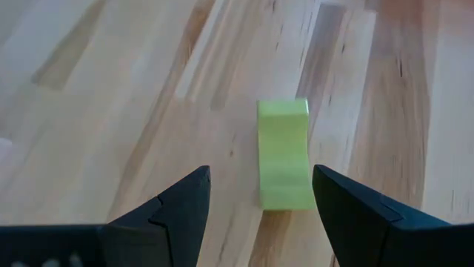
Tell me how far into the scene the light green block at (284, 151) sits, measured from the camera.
0.14 metres
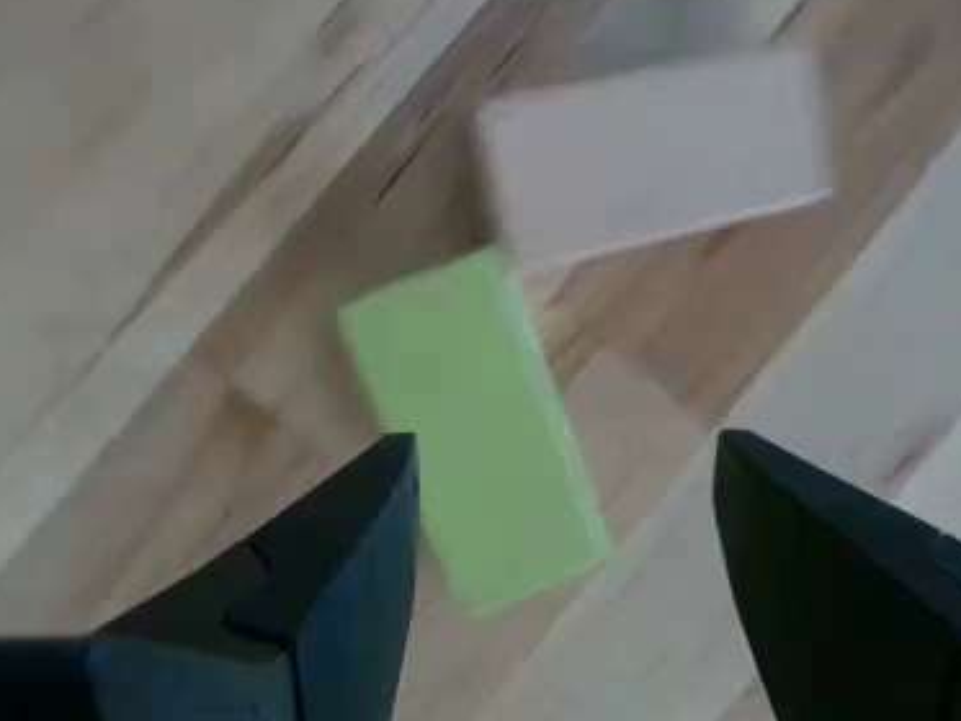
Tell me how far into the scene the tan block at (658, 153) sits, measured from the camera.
0.16 metres
